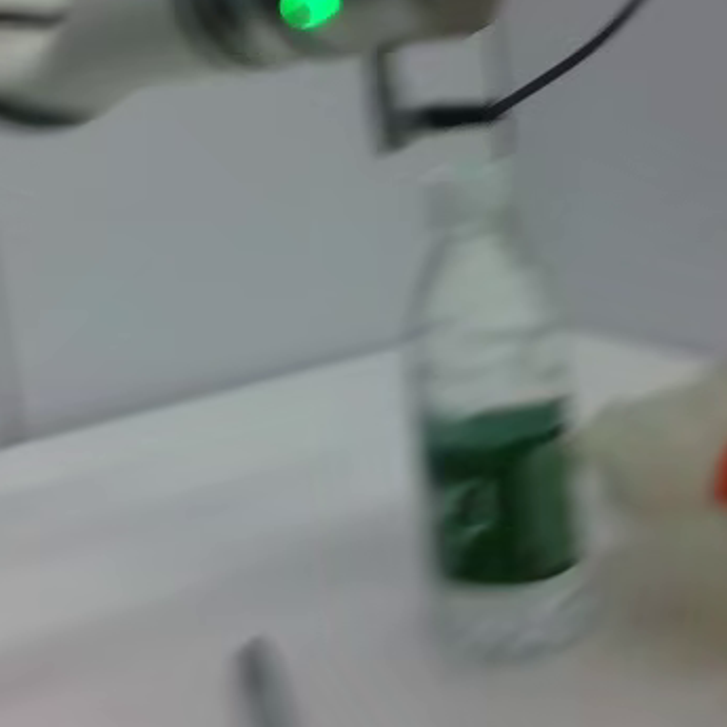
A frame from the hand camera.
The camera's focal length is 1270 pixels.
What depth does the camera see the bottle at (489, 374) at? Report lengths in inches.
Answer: approx. 18 in
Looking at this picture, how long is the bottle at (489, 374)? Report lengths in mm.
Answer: approx. 182 mm
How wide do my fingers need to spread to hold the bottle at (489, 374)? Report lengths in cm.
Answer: approx. 6 cm
